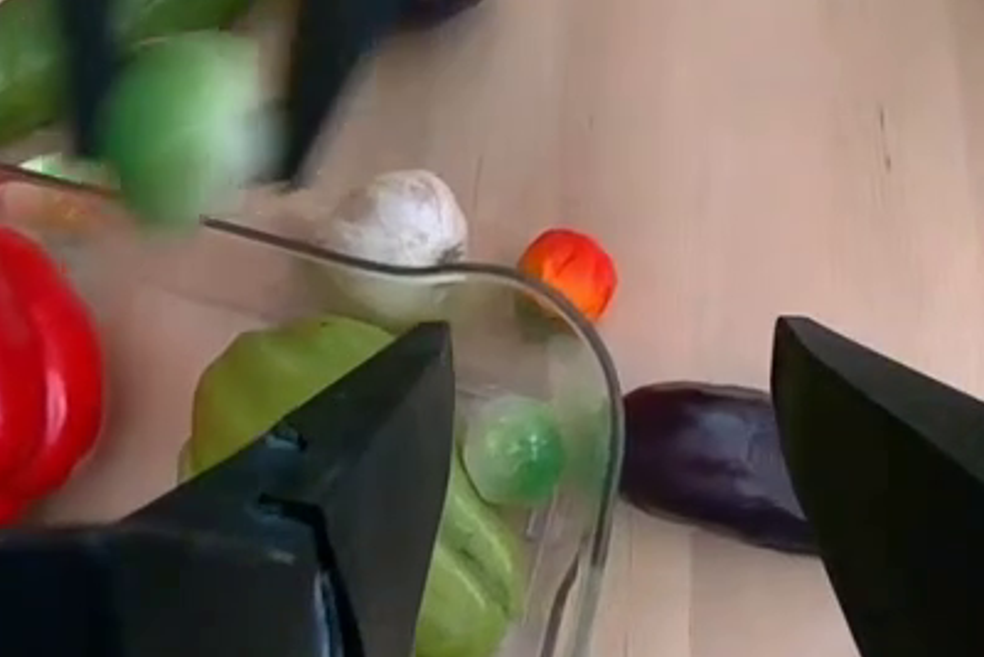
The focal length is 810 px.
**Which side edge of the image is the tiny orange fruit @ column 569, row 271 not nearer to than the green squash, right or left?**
left

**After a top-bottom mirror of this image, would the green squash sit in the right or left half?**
left

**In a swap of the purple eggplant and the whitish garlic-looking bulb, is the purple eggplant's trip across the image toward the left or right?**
left

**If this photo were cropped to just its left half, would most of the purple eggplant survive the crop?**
no

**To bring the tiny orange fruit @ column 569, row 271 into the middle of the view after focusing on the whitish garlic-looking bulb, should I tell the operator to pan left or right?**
right

